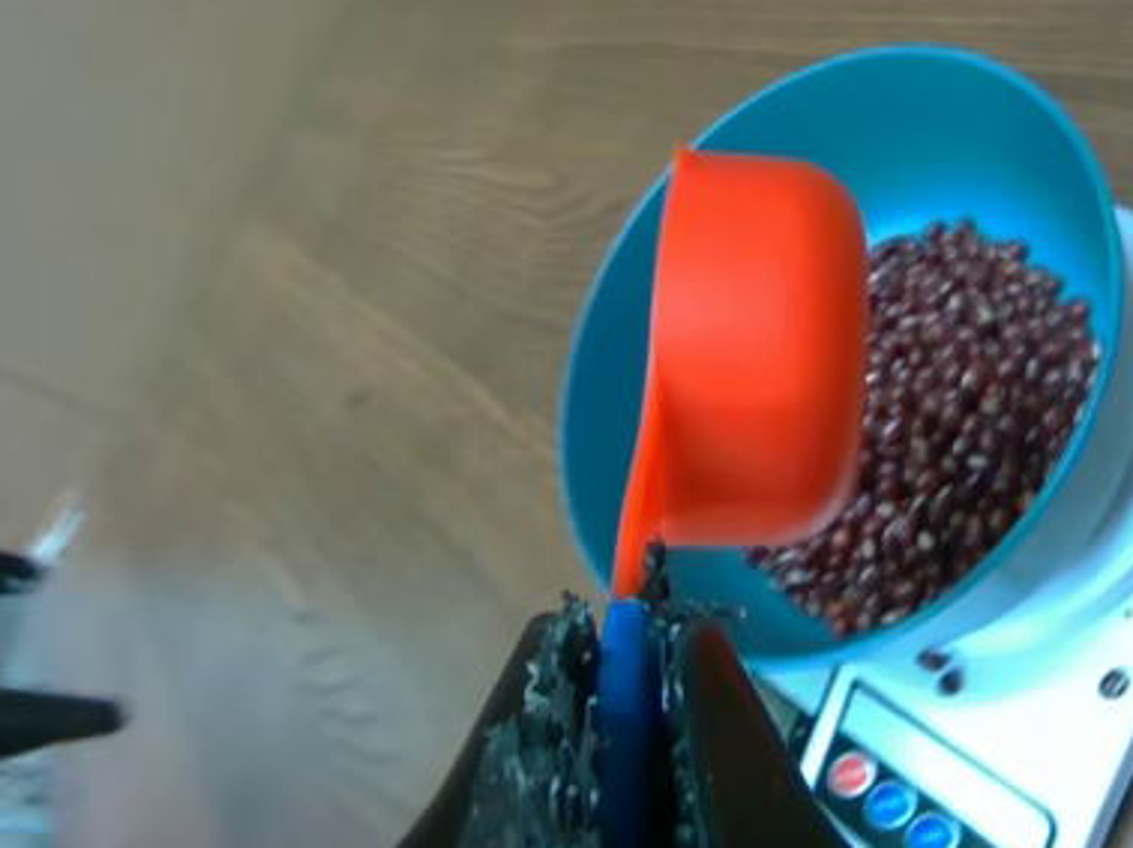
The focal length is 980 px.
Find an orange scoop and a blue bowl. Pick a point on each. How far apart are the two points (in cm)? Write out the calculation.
Orange scoop: at (756, 373), depth ≈ 13.1 cm
Blue bowl: at (948, 142), depth ≈ 28.0 cm
Gap in the image plane ≈ 9.1 cm
Depth gap = 28.0 - 13.1 = 14.9 cm
Straight-line distance = √(gap in the image plane² + depth gap²) = √(9.1² + 14.9²) = 17.5 cm
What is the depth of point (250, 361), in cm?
75.9
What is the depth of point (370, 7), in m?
0.909
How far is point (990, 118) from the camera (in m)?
0.256
